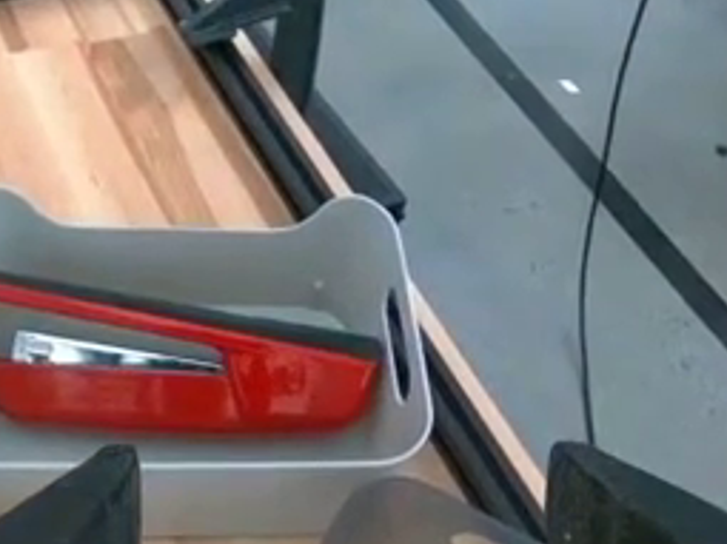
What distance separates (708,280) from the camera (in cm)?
176.3

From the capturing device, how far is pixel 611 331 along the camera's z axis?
1.642 meters

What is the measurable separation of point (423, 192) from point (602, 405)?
52.0cm

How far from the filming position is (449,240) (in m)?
1.713

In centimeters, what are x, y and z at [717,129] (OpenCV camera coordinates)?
(74.0, -29.8, 205.4)

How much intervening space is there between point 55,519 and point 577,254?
1.715 m

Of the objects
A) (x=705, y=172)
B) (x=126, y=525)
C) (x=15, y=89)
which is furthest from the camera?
(x=705, y=172)

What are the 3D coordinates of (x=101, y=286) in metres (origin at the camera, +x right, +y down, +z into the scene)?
(-0.127, 0.007, 0.434)

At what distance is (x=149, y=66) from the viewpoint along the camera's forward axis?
578mm

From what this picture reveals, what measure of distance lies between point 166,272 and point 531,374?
1183 millimetres

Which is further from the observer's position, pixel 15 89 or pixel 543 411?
pixel 543 411

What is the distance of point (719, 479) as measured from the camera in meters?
1.487

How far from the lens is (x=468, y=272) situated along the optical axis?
167.0cm

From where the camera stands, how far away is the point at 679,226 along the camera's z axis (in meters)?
1.842

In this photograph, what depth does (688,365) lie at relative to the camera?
63.98 inches

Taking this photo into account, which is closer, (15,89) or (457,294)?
(15,89)

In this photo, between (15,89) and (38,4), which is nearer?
(15,89)

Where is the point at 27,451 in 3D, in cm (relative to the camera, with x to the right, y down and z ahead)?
(-14.8, 7.9, 39.0)

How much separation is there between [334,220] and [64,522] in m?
0.355

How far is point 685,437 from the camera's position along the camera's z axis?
152.7cm

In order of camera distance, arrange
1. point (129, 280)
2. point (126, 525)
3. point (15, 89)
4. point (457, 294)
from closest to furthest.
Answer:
1. point (126, 525)
2. point (129, 280)
3. point (15, 89)
4. point (457, 294)

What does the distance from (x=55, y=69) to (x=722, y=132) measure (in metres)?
1.769

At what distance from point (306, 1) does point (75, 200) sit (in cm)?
20.9
